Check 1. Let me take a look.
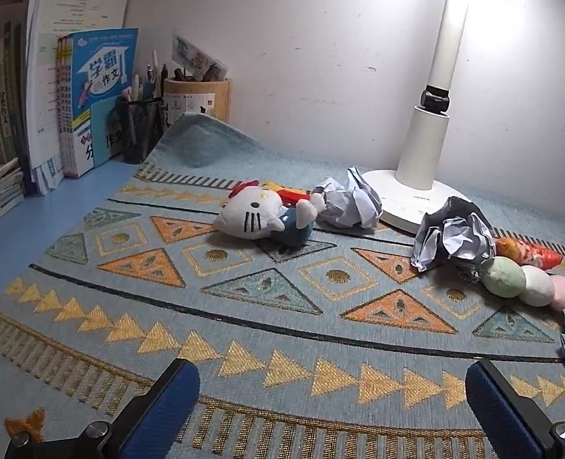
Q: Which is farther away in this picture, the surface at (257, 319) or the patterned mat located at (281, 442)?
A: the surface at (257, 319)
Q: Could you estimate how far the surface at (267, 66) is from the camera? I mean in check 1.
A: 41.1 cm
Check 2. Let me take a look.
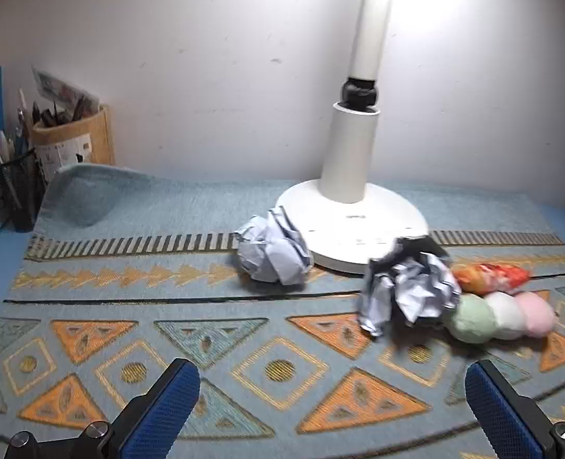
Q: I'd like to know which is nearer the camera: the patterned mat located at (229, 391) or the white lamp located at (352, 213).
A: the patterned mat
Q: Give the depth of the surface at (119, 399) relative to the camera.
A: 16.4 cm
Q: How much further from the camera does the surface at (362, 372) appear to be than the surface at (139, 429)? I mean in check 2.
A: 12.2 cm
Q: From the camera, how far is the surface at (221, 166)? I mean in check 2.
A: 37.5 cm
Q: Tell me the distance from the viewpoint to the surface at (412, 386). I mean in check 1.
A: 15.6 cm
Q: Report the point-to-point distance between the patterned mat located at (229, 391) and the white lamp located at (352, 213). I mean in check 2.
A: 20.8 cm
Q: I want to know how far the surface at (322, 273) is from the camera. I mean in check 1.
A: 24.3 cm
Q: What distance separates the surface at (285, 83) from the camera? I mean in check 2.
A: 33.2 cm
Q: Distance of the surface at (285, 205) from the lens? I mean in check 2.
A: 32.0 cm
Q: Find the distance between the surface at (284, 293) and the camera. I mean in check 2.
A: 24.6 cm
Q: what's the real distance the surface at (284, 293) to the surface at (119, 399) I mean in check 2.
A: 14.6 cm
